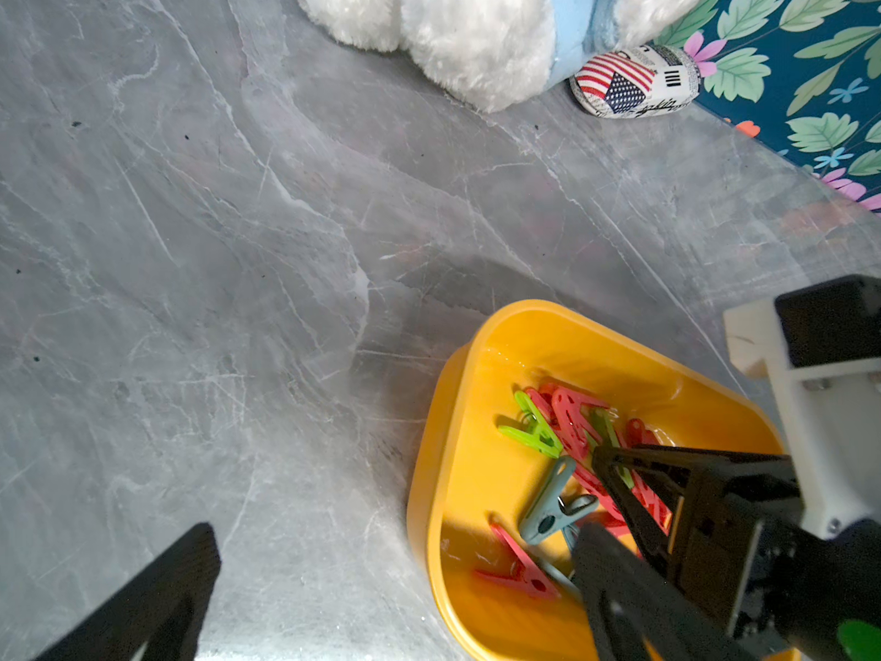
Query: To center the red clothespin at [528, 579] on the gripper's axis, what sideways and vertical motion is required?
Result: right by 7.5cm, then down by 13.6cm
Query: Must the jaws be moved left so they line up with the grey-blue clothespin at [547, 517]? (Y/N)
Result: N
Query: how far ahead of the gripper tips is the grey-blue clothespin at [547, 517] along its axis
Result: 9.9cm
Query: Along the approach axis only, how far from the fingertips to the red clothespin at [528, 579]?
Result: 7.3cm
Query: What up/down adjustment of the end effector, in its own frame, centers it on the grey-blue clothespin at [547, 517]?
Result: down by 11.8cm
